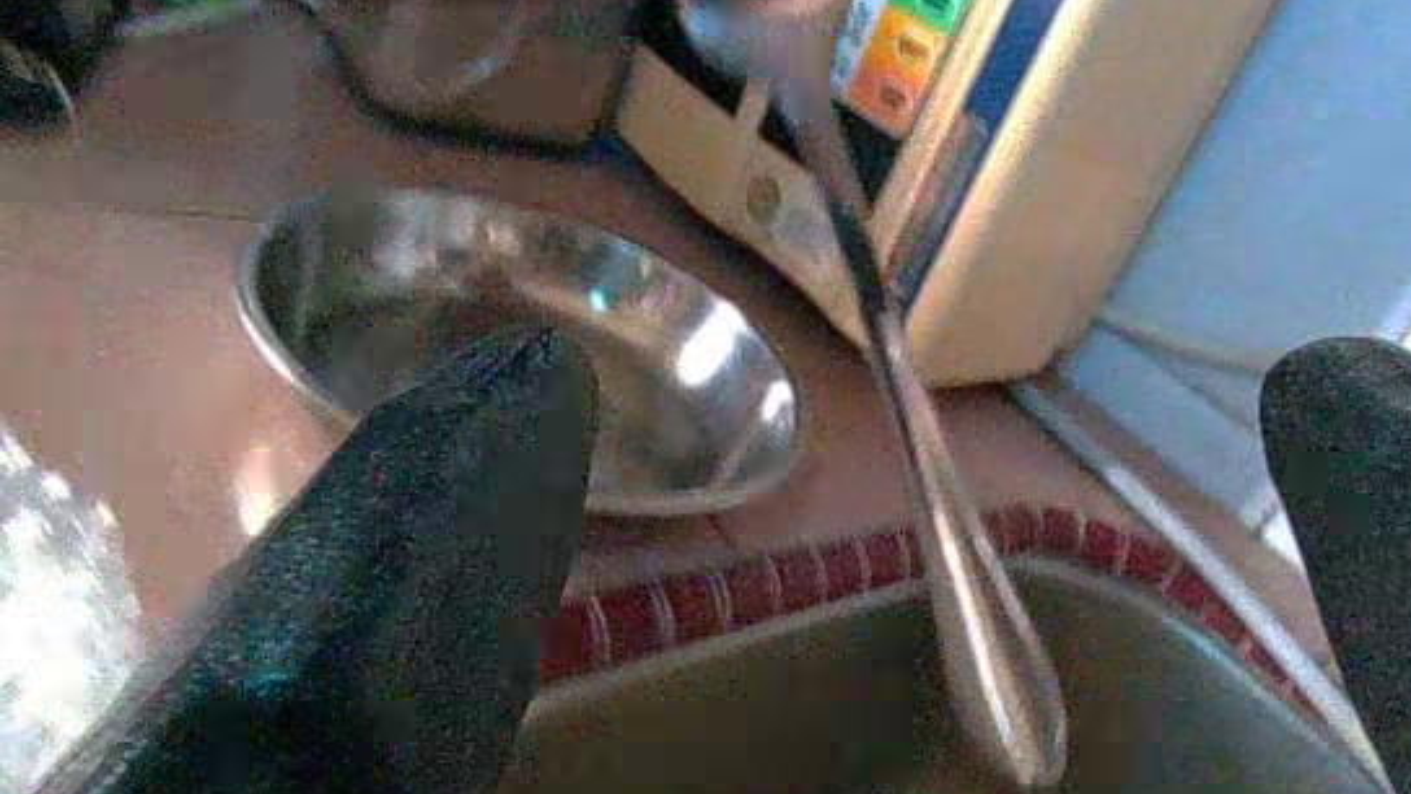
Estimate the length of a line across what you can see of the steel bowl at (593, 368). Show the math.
Actual size: about 15.7 cm
Edges: (253, 247), (798, 441)
Apparent size = sqrt((798 - 253)^2 + (441 - 247)^2) = 578 px
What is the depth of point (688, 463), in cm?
31.6
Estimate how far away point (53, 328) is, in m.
0.263
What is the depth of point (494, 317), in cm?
34.7
